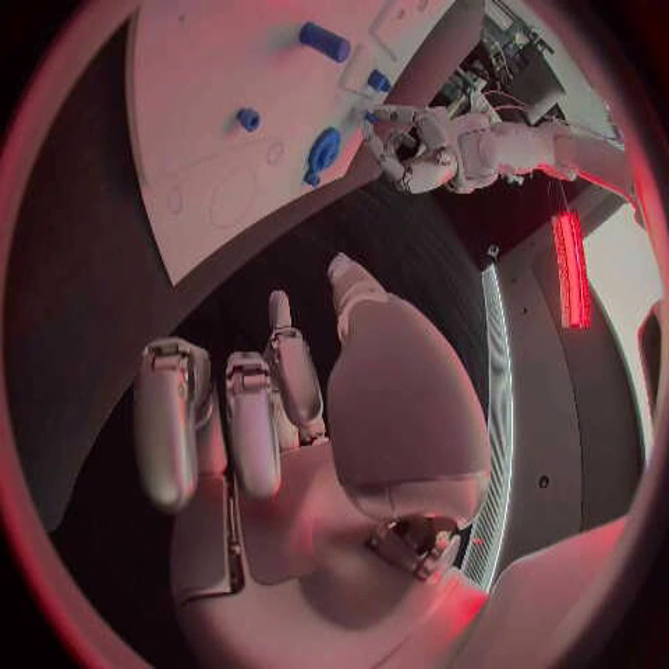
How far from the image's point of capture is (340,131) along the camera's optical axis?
0.23 metres

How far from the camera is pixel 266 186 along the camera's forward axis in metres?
0.20

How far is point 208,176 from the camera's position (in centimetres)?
12.2

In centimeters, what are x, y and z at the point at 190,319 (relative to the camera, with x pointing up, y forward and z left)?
(1.6, 24.0, 21.3)

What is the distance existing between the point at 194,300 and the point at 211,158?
176 mm

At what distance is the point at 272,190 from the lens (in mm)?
217

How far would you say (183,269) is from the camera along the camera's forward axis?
16.7cm

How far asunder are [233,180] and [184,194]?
0.06 meters

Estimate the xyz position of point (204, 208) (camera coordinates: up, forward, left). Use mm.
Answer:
(97, 143, 122)

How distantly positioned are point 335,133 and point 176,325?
323mm

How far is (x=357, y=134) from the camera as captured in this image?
0.28 meters

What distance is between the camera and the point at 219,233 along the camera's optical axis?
0.19 m

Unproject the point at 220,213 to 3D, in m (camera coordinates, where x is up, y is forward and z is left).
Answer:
(0.104, 0.168, 0.118)

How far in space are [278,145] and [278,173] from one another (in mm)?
38

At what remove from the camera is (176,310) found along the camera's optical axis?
207mm

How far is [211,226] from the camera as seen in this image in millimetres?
167
